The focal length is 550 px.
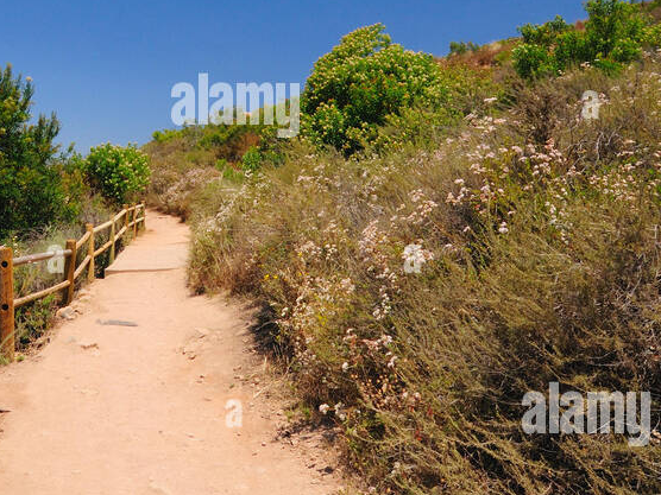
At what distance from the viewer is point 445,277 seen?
16.9 ft

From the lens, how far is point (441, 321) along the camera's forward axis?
182 inches

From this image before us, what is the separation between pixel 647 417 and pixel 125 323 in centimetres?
711

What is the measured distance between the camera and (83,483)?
4777mm

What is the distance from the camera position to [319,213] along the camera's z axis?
305 inches

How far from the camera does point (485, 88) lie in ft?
38.9

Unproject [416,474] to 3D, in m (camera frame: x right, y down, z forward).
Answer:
(0.53, 1.55, 4.39)

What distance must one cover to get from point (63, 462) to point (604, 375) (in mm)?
4385

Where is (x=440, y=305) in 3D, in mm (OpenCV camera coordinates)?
(799, 412, 4762)

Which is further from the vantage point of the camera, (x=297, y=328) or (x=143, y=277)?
(x=143, y=277)

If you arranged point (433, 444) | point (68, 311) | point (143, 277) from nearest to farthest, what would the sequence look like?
point (433, 444)
point (68, 311)
point (143, 277)

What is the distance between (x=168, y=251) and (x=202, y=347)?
22.5 feet

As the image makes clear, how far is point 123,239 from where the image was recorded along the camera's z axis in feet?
49.3

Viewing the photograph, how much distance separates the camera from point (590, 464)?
3.45 metres

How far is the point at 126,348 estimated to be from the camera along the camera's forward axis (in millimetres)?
7728

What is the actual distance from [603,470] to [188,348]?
5.57 meters

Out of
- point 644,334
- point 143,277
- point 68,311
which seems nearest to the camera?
point 644,334

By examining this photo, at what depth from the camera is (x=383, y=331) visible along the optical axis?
531 centimetres

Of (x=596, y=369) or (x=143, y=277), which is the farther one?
(x=143, y=277)

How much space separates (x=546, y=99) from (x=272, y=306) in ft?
14.1

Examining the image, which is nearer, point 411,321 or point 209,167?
point 411,321

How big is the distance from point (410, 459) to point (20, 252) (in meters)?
8.45

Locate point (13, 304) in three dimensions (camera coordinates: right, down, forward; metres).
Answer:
(-4.31, 0.77, 7.04)
